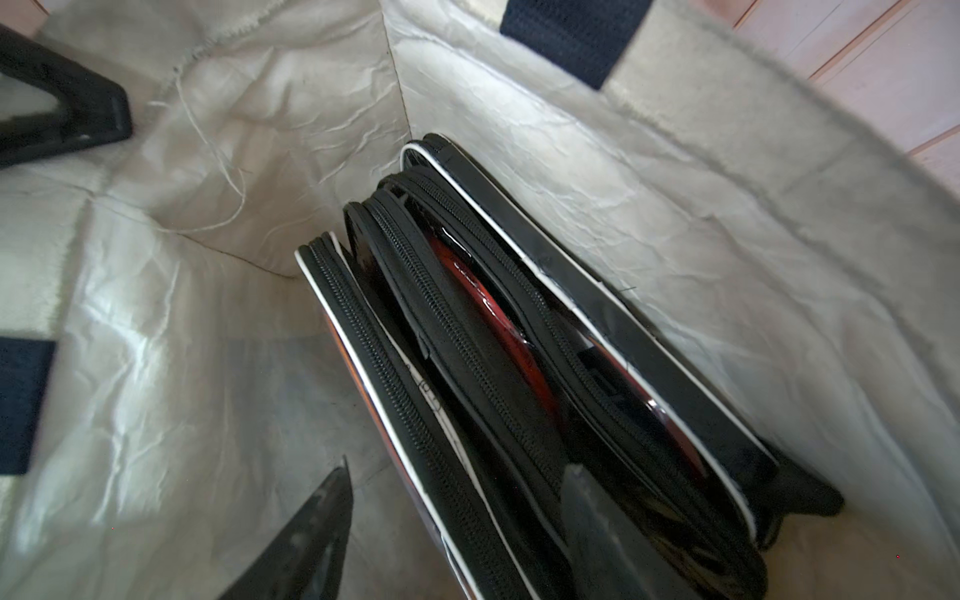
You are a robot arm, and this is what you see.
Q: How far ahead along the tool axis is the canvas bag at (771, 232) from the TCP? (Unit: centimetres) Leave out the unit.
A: 3.0
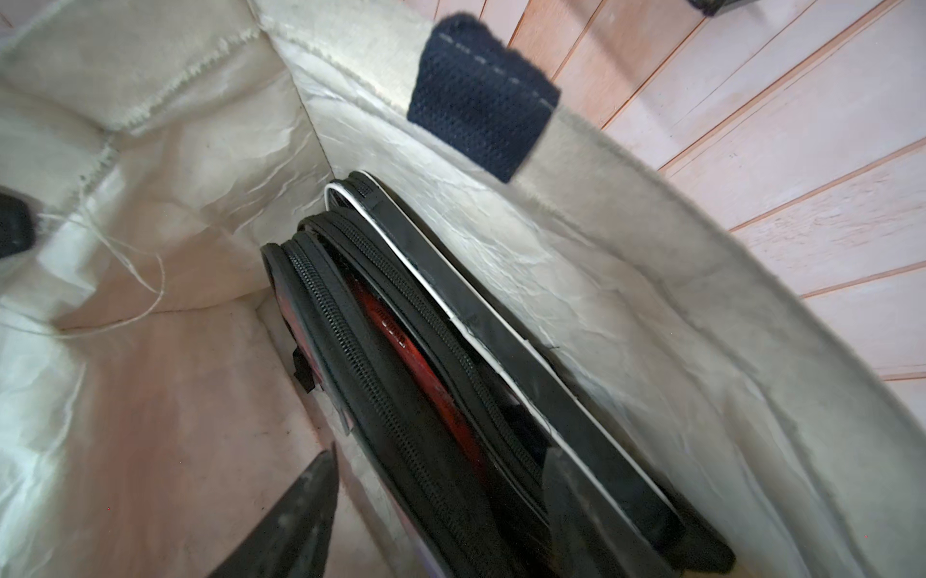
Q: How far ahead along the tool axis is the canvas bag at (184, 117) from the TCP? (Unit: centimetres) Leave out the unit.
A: 5.2
